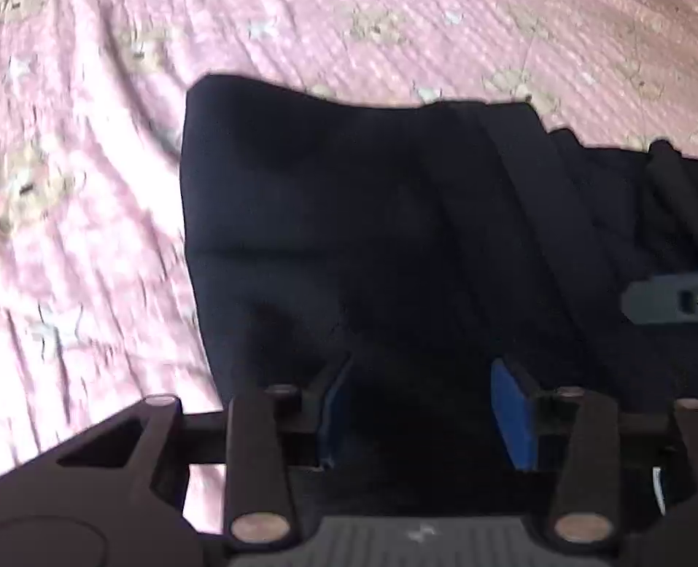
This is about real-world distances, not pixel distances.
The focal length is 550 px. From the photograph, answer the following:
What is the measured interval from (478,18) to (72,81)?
332 mm

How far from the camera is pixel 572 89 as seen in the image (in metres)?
0.399

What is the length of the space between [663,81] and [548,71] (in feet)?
0.562

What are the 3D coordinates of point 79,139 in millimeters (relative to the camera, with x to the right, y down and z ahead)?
(-141, -70, 251)

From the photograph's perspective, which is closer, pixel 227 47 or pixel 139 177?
pixel 139 177

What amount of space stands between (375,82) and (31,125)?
0.694 ft

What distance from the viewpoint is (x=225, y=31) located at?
328 millimetres

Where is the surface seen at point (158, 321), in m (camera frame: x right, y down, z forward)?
(-0.077, 0.016, 0.211)

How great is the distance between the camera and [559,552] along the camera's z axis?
0.188 feet

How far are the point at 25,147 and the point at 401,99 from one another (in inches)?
8.85

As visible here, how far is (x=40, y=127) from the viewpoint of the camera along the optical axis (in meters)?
0.250

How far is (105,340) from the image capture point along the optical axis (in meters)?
0.201

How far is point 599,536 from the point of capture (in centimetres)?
5.7

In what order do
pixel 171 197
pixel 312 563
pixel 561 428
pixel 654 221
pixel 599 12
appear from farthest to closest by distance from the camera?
pixel 599 12 → pixel 654 221 → pixel 171 197 → pixel 561 428 → pixel 312 563

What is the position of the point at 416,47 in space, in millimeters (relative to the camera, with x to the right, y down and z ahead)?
(46, -172, 371)

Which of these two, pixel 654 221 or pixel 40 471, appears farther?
pixel 654 221

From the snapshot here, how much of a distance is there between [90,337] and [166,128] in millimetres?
122

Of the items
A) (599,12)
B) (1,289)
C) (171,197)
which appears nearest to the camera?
(1,289)

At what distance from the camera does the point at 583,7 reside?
0.520 meters

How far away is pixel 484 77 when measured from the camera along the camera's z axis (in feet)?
1.223

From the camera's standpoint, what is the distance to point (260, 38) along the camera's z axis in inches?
13.03

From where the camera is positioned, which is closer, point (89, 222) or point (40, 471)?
point (40, 471)
